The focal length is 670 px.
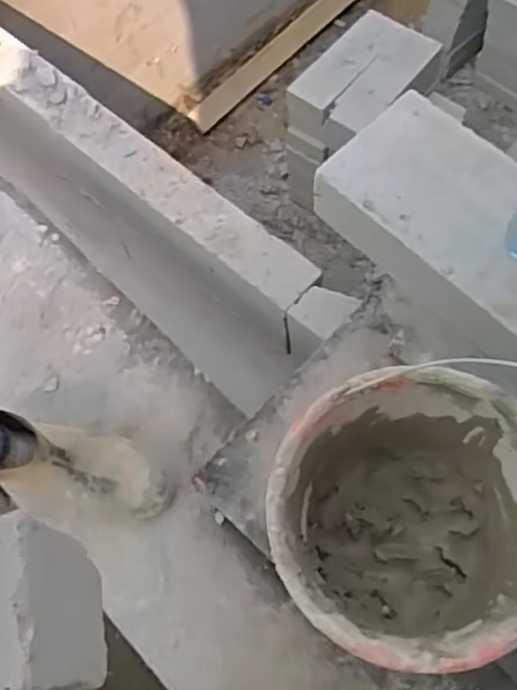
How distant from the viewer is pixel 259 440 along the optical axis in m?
0.848

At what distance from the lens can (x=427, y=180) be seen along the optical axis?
848 mm

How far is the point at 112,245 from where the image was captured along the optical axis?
147.0 centimetres

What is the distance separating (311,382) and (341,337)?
0.071 meters

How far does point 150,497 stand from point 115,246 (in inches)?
30.61

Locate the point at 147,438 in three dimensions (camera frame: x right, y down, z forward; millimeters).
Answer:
(-152, 127, 918)

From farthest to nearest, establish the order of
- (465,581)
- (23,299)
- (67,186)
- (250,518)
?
(67,186)
(23,299)
(250,518)
(465,581)

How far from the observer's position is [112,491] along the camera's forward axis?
2.777ft

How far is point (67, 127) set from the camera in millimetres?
1237

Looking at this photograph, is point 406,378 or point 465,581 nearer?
point 406,378

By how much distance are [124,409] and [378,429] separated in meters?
0.365

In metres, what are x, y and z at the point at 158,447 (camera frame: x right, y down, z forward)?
(-0.136, 0.140, 0.913)

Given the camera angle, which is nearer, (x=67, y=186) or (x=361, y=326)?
(x=361, y=326)

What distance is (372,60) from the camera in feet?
8.535

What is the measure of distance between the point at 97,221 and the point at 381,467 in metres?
0.917

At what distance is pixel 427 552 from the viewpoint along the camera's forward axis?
75.6cm

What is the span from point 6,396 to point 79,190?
2.017 feet

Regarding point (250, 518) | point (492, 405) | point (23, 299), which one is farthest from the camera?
point (23, 299)

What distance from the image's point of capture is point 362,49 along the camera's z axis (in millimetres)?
2610

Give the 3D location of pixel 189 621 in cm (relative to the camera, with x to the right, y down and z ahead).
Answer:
(-8.4, 33.8, 82.3)

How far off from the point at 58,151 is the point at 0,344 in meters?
0.489

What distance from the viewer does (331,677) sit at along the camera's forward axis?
78.8 cm

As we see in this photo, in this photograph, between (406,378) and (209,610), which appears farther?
(209,610)
